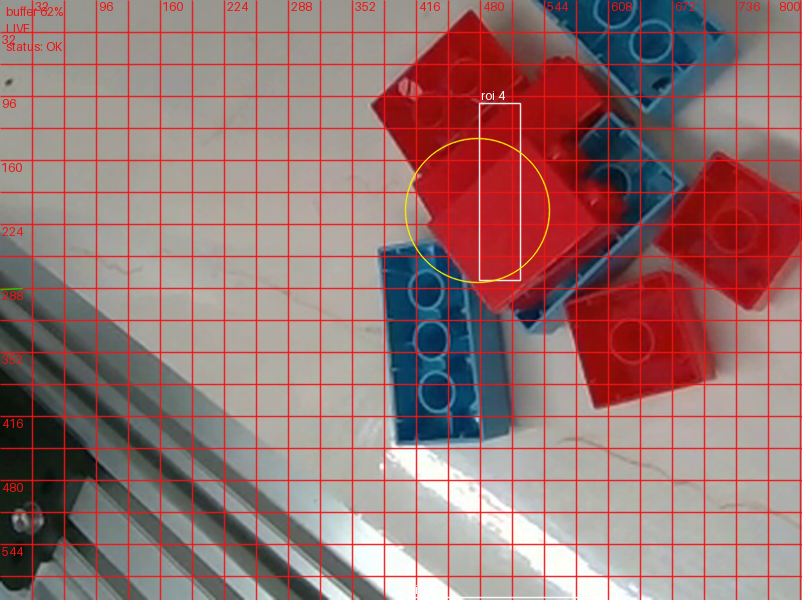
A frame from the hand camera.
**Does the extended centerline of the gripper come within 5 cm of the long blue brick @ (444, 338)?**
No

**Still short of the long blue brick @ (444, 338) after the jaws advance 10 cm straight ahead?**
Yes

